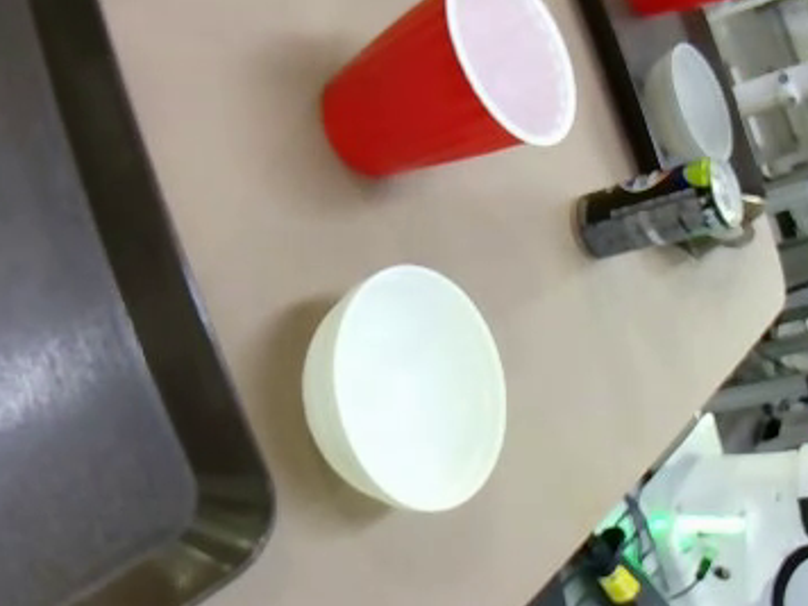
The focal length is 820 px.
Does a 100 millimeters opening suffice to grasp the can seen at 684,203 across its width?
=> Yep
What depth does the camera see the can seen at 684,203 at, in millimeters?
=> ~536 millimeters
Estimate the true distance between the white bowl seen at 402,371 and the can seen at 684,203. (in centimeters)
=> ~25.9 centimeters
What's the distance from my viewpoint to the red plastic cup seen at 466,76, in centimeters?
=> ~34.0 centimeters
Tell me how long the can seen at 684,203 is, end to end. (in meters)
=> ~0.122 meters
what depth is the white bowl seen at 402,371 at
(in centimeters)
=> ~37.8 centimeters
